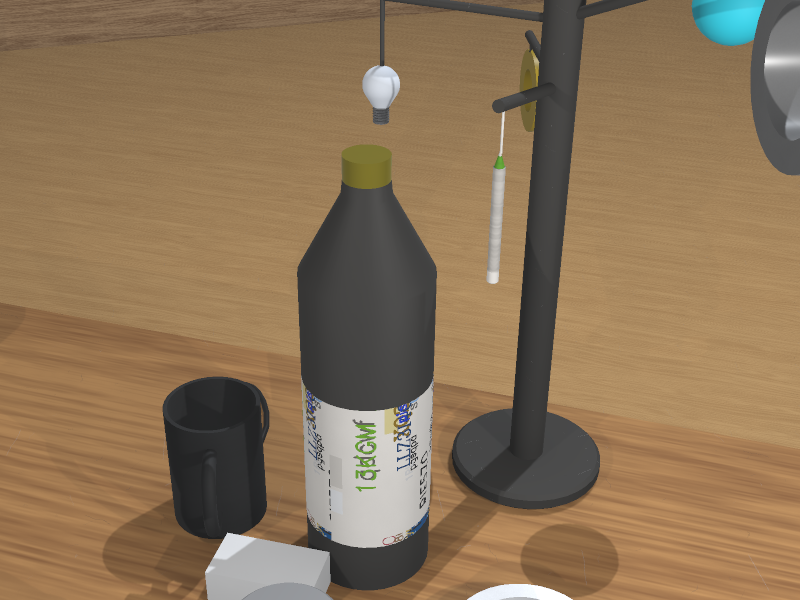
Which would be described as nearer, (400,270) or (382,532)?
(400,270)

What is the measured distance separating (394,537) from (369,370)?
14.1cm

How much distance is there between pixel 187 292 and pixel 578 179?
1128 mm

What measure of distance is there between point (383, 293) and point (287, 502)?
0.265 meters

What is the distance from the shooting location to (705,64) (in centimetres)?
379.7

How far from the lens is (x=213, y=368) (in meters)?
1.014

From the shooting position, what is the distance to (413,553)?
0.778 meters

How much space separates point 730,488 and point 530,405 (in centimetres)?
17.6

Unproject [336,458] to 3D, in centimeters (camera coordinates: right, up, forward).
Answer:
(-4.1, -10.4, 72.2)

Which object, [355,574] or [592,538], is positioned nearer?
[355,574]

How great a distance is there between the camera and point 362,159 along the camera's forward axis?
65.0cm

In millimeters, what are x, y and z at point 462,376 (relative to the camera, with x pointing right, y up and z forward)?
(121, -148, 2140)

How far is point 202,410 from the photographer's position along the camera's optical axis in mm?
839

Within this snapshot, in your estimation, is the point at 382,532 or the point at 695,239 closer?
the point at 382,532

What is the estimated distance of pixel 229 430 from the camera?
2.539 ft

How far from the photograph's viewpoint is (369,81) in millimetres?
752

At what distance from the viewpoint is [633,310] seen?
93.05 inches
